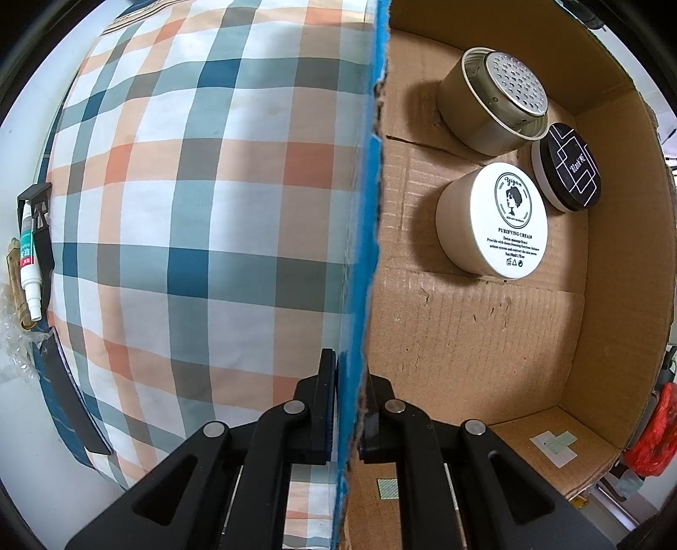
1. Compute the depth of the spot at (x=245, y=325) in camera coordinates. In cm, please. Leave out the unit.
17.1
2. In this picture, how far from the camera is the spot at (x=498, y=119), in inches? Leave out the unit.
4.2
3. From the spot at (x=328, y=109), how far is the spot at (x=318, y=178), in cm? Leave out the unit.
5.5
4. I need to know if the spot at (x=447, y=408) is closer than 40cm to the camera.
Yep.
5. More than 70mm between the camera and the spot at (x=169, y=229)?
Yep.
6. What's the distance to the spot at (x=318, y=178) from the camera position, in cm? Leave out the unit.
16.2
